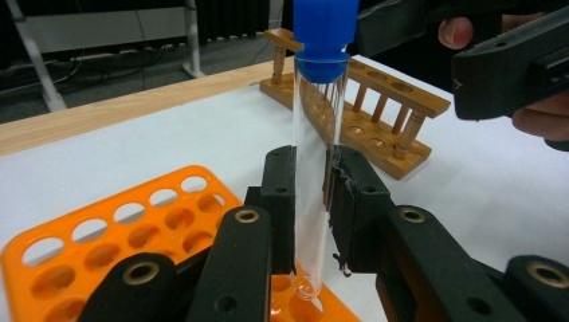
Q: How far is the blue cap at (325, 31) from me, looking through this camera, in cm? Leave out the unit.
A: 6.0
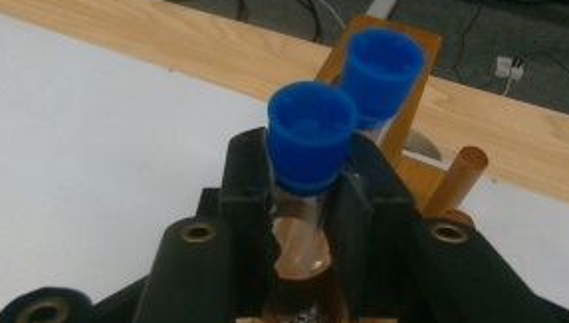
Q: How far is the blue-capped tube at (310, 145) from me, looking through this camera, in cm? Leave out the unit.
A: 7.3
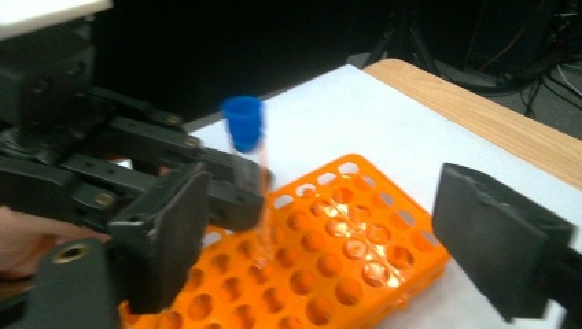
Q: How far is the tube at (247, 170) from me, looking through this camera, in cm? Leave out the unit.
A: 14.6
